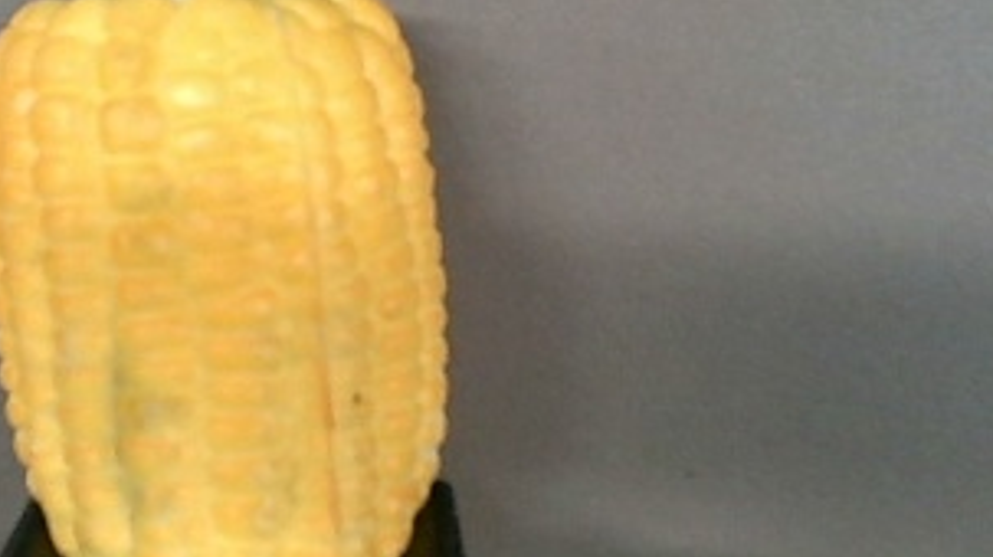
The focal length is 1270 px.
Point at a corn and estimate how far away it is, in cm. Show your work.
Pixel: (208, 204)
Edges: (18, 446), (444, 395)
Span in pixels = sqrt((444 - 18)**2 + (446 - 395)**2) = 429 px
Actual span ~ 4.6 cm
Depth = focal length * actual span / span in pixels = 1270 * 4.6 / 429 = 13.6 cm
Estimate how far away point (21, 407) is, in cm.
13.3
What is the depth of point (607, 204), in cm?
16.9
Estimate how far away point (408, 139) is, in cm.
13.7
